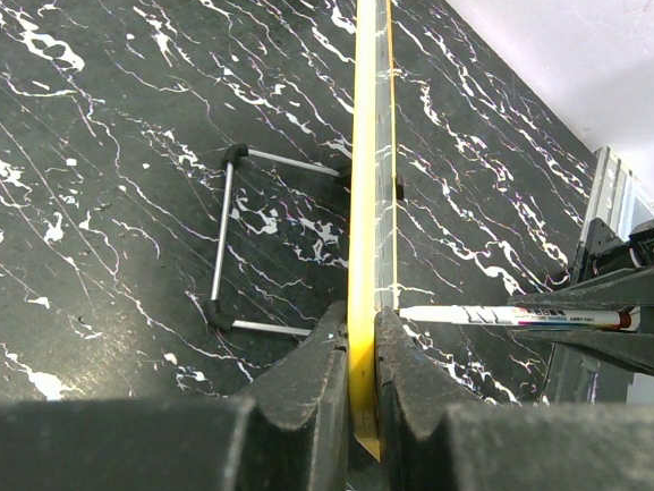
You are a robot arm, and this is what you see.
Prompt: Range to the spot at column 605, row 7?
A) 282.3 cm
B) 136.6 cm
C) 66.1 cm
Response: C

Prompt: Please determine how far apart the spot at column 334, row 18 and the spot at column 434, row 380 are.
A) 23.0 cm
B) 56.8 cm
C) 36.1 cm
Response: B

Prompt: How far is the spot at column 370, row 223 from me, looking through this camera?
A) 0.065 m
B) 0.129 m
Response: B

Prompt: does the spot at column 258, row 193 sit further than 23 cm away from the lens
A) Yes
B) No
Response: A

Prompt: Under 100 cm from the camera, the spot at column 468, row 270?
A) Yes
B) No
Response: A

